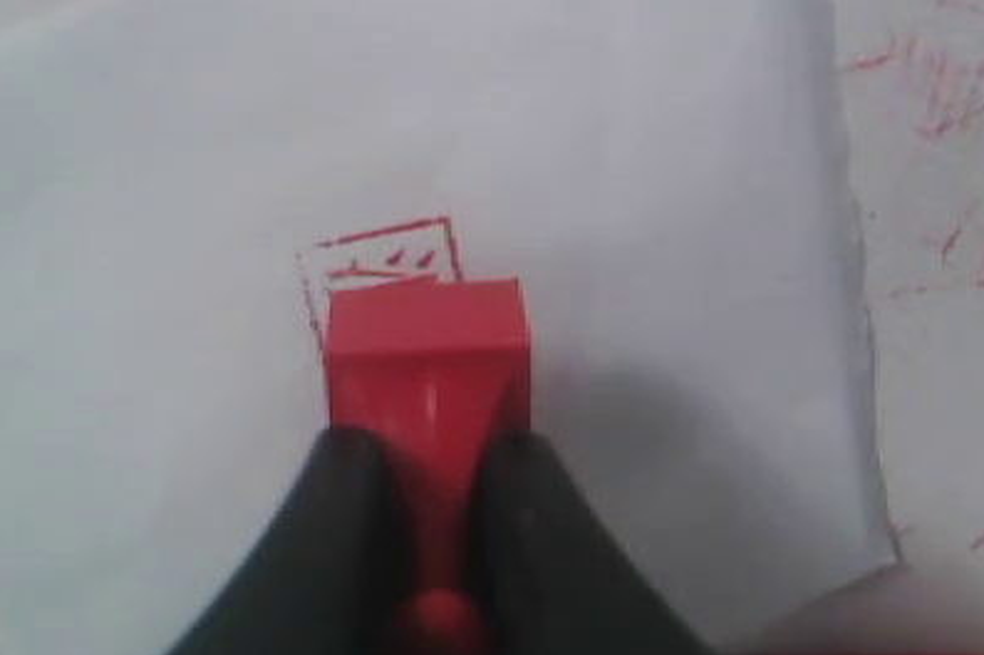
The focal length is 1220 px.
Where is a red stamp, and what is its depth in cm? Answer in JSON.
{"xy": [417, 249], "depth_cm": 15.0}
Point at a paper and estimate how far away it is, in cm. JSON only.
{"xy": [539, 63], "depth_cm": 14.3}
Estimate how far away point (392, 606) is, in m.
0.092
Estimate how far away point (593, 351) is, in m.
0.156
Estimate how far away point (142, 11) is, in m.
0.138
